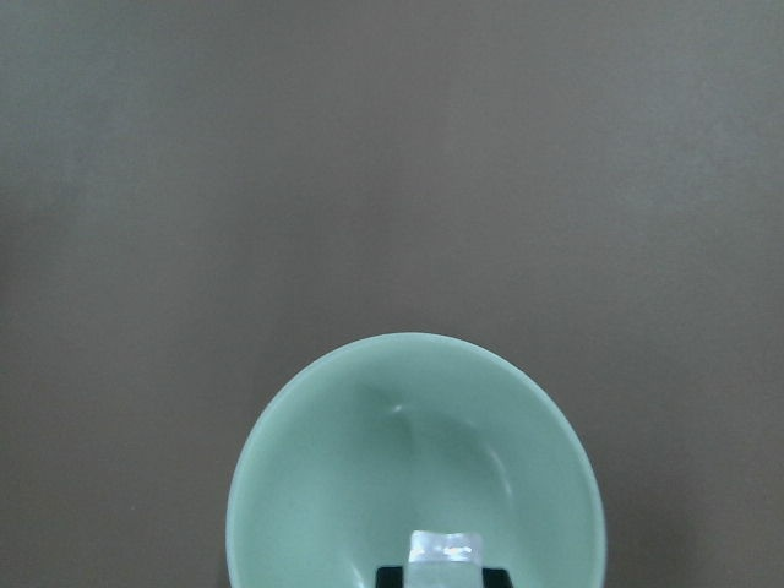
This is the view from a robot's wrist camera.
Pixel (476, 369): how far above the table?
5.7 cm.
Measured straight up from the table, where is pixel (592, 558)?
6.0 cm.
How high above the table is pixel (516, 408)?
5.0 cm.
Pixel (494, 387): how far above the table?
5.3 cm.
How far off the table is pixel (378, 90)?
0.0 cm.
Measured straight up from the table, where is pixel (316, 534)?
2.1 cm.
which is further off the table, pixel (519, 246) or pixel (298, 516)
Pixel (298, 516).
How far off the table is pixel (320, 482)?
2.3 cm.
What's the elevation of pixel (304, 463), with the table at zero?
3.3 cm.
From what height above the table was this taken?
27.1 cm.
